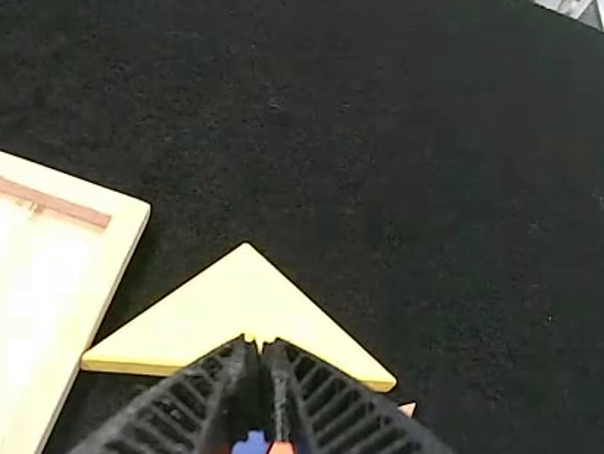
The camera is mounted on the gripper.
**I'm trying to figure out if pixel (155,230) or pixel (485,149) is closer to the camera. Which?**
pixel (155,230)

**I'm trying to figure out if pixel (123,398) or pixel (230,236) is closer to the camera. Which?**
pixel (123,398)

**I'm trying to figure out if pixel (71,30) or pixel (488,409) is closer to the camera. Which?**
pixel (488,409)

